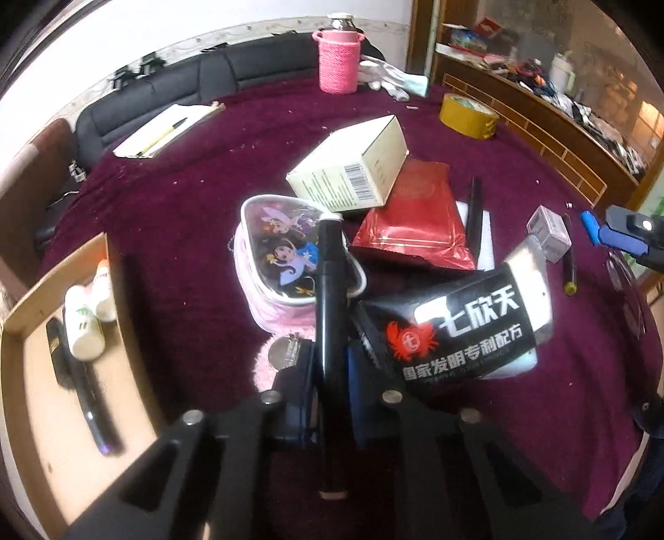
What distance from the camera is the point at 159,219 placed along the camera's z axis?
8.55 inches

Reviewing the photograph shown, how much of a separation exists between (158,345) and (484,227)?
0.278m

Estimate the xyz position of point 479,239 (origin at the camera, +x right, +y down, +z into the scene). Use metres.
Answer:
(0.116, -0.032, 0.174)

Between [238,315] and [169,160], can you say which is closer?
[238,315]

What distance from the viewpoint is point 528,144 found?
363mm

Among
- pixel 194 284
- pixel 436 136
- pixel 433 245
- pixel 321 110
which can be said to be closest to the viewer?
pixel 433 245

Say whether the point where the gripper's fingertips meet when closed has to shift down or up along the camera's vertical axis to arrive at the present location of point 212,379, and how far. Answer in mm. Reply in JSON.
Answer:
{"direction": "down", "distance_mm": 28}

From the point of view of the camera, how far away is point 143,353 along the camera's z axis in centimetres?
14.2

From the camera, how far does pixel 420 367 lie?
118mm

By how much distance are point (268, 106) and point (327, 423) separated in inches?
18.88

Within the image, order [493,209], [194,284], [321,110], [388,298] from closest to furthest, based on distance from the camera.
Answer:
1. [388,298]
2. [194,284]
3. [493,209]
4. [321,110]

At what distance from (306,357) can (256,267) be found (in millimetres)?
61

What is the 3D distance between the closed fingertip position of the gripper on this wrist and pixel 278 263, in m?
0.057

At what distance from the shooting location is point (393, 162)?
18.8 centimetres

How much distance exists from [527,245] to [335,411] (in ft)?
0.463

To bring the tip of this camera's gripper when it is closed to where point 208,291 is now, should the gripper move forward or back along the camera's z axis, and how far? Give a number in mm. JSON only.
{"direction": "forward", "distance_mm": 43}

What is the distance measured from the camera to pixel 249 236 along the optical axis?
0.490ft

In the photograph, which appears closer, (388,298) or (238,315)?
(388,298)

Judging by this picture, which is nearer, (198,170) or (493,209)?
(493,209)

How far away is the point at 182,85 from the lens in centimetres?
82.2

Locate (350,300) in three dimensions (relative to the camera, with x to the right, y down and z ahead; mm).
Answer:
(10, 12, 142)

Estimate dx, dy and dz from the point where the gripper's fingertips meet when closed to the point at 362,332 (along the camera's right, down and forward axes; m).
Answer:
(0.016, -0.007, 0.003)

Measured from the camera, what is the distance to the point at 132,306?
16.1 centimetres

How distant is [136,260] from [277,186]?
6.18 inches

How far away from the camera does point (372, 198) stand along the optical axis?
0.562 ft

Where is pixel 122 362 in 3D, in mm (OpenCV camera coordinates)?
(-154, 61, 134)

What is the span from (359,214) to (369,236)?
1.53 inches
